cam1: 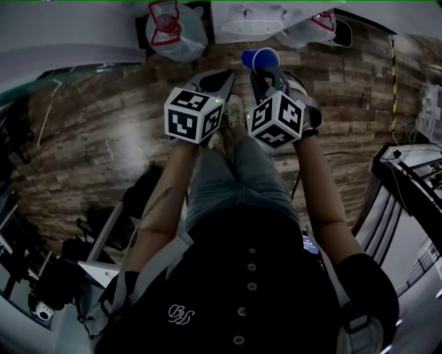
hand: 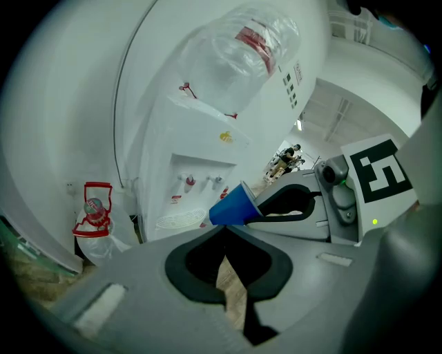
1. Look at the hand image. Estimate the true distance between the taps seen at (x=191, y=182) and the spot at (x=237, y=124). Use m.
0.520 metres
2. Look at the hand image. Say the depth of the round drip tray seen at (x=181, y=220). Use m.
0.386 metres
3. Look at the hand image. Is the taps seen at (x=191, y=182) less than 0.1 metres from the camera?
no
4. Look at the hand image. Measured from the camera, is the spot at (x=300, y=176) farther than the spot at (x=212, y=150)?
no
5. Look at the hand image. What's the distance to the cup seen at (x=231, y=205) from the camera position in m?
0.145 metres
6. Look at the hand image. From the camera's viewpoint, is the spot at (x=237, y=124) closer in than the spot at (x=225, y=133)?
no
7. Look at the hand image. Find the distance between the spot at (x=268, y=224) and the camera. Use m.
0.110 metres
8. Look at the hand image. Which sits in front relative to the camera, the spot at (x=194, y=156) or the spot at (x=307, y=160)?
the spot at (x=194, y=156)
